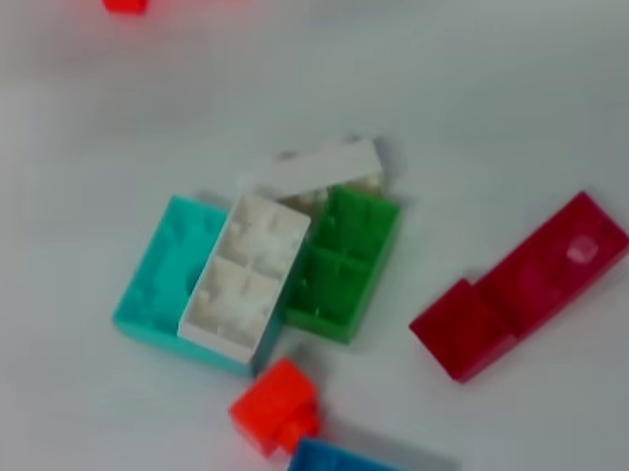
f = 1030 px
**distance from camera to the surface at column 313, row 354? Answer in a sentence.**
The distance from the camera to the surface at column 313, row 354 is 0.222 m.

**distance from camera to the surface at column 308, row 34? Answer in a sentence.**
The distance from the camera to the surface at column 308, row 34 is 0.257 m.

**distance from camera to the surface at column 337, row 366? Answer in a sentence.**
The distance from the camera to the surface at column 337, row 366 is 0.220 m.

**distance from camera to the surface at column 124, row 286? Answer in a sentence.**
The distance from the camera to the surface at column 124, row 286 is 0.233 m.

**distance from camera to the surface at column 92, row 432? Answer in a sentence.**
The distance from the camera to the surface at column 92, row 432 is 0.219 m.

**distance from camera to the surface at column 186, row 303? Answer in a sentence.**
The distance from the camera to the surface at column 186, row 303 is 0.215 m.

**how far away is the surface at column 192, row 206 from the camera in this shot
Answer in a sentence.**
By my estimate, the surface at column 192, row 206 is 0.225 m from the camera.

